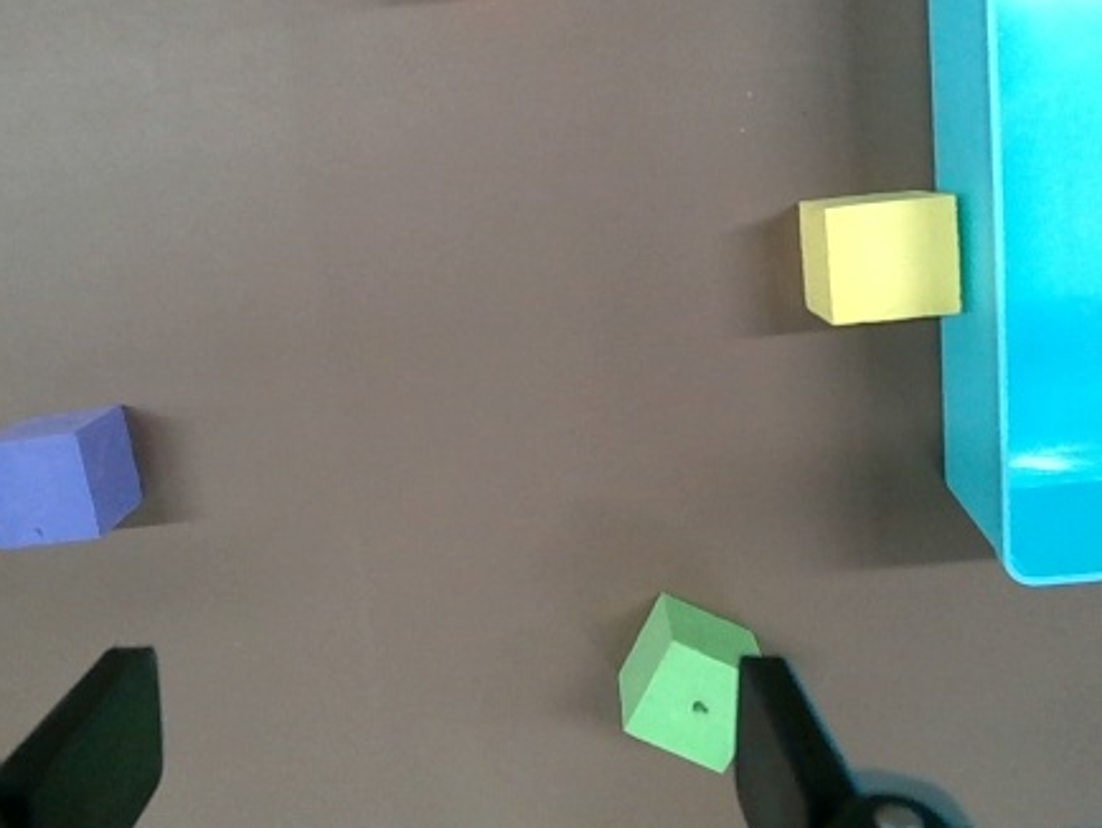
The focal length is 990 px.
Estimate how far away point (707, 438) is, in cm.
56.1
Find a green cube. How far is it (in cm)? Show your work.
Pixel: (686, 679)
Edges: (662, 747), (717, 619)
Size in pixels = √((717 − 662)² + (747 − 619)²) = 139 px
Real size ≈ 7.6 cm
Distance = focal length × real size ÷ size in pixels = 990 × 7.6 ÷ 139 = 54.1 cm
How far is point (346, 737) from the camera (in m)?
0.605
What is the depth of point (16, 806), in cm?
11.2
